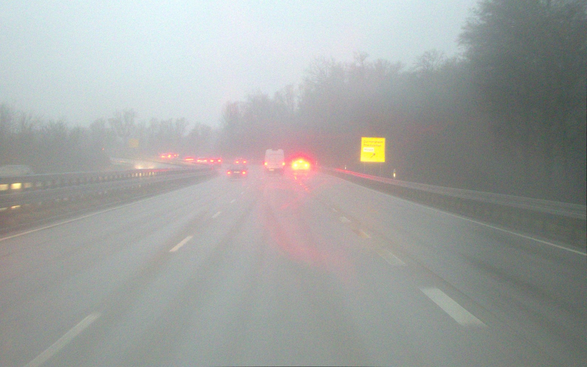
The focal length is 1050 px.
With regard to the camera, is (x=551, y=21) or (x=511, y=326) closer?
(x=511, y=326)

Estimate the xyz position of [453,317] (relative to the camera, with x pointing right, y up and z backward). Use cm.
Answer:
(166, -140, -1075)

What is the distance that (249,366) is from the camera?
26.4 ft

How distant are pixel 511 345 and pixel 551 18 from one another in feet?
99.9

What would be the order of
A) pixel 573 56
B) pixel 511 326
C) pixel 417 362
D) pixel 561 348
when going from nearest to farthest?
pixel 417 362 < pixel 561 348 < pixel 511 326 < pixel 573 56

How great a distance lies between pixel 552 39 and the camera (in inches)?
1473

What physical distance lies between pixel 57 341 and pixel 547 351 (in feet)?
13.7

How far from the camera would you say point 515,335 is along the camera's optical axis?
9722mm

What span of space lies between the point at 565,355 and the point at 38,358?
4248 millimetres

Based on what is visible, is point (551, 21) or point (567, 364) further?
point (551, 21)

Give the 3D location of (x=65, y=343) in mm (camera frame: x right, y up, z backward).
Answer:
(-1937, -1389, -8970)

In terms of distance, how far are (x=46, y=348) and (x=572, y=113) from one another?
31.4m

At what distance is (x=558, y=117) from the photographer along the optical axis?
37575 millimetres

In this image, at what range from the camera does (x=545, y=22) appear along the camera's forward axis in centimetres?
3762

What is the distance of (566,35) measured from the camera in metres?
36.9

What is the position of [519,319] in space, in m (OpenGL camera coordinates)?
(2.28, -1.39, -10.48)

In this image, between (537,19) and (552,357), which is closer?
(552,357)

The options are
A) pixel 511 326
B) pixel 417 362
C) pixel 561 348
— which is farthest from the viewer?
pixel 511 326

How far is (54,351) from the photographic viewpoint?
8465mm

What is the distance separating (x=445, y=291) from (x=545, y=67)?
1032 inches

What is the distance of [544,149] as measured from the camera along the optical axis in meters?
41.5

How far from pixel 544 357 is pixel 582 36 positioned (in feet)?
76.9

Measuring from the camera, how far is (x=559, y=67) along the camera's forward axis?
122ft
